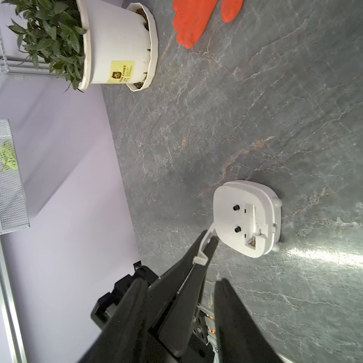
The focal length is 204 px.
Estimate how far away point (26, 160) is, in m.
0.64
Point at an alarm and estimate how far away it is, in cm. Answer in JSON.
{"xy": [246, 217], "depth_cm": 26.9}
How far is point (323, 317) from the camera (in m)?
0.25
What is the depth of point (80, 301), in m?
0.66
